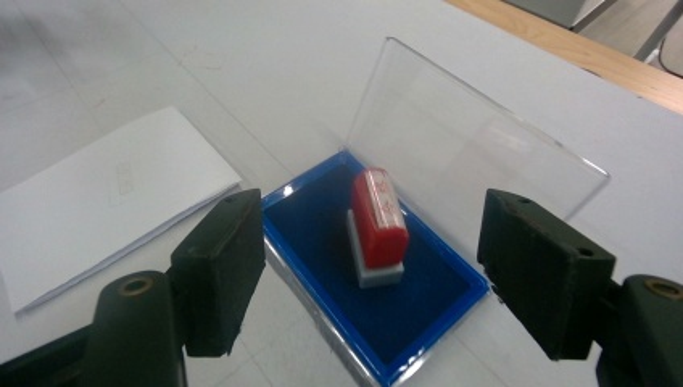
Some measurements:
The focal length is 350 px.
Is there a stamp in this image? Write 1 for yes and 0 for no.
1
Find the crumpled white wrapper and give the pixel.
Crumpled white wrapper not visible.
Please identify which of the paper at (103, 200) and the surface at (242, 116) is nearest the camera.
The paper at (103, 200).
